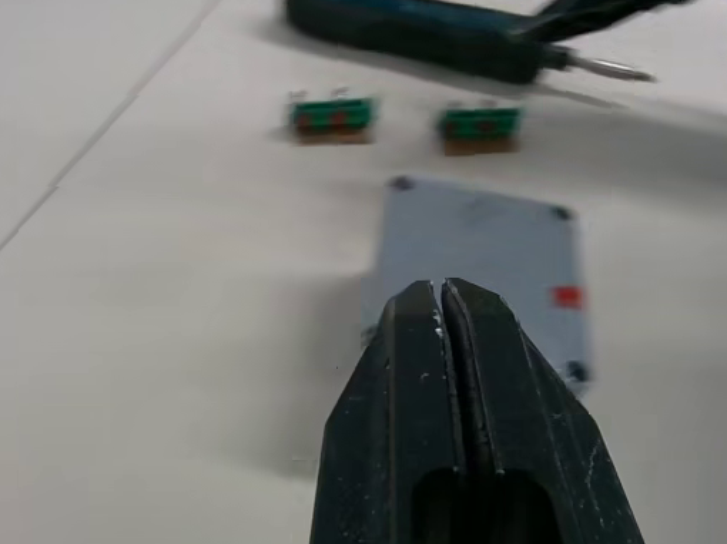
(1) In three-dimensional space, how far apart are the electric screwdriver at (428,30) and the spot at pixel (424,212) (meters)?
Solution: Approximately 0.165 m.
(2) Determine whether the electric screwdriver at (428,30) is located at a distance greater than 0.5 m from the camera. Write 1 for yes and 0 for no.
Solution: 0
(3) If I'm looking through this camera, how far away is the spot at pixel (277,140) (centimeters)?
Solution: The depth is 29.8 cm.
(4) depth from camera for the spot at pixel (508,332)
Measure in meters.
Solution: Depth: 0.073 m.
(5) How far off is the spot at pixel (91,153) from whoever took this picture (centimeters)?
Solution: About 28.4 cm from the camera.
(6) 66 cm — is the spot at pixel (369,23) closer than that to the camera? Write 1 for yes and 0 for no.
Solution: 1
